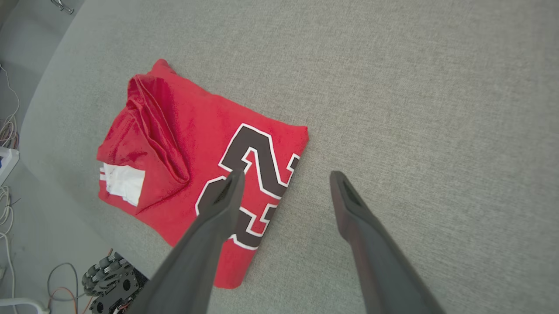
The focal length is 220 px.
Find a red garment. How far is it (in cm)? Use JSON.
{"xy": [185, 135], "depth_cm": 21.8}
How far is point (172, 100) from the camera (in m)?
0.229
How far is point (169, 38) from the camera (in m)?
0.293
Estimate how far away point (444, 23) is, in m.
0.186
